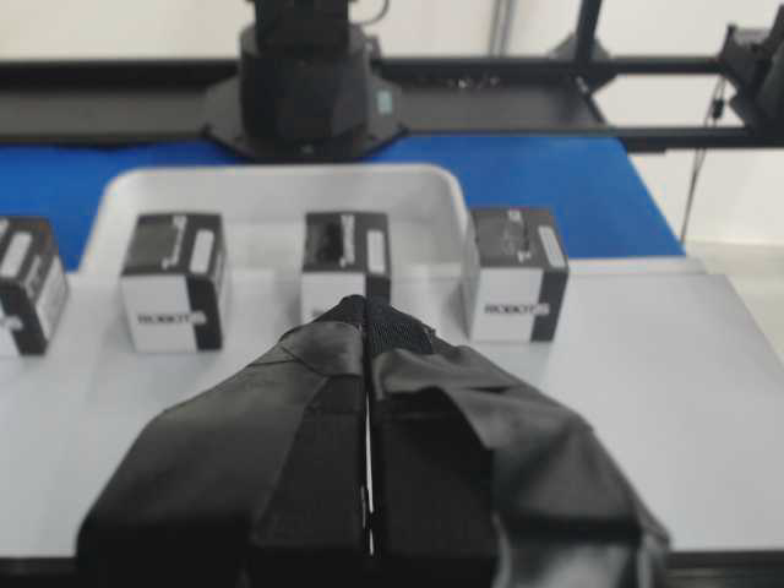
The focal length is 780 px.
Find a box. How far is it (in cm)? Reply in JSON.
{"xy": [516, 266], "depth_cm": 40.5}
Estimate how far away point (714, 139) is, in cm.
79.9
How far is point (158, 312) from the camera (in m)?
0.41
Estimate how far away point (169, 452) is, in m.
0.07
